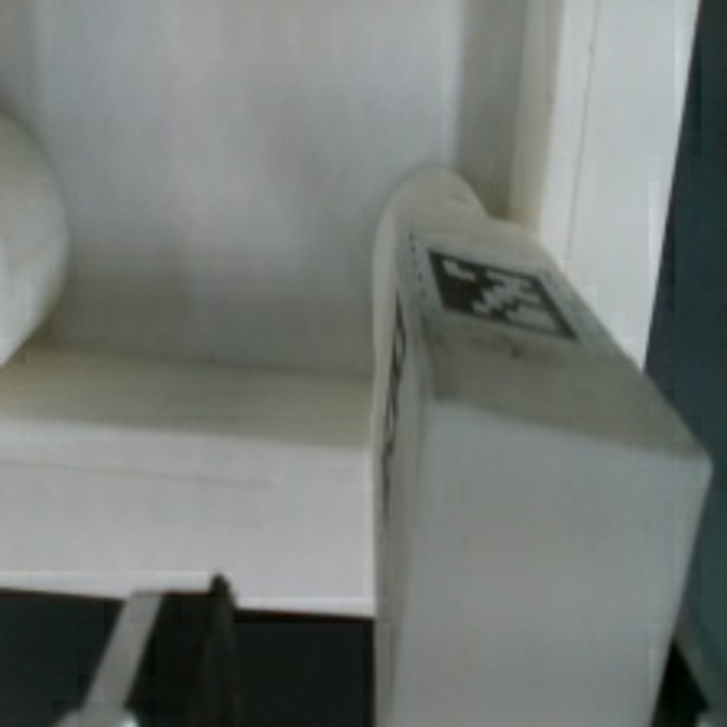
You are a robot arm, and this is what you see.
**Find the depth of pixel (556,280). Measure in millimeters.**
91

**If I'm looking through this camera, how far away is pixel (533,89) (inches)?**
4.7

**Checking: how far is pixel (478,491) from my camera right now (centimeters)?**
5.5

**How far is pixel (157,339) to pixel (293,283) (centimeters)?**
3.9

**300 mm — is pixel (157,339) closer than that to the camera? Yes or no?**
yes

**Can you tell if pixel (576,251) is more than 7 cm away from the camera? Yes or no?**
yes

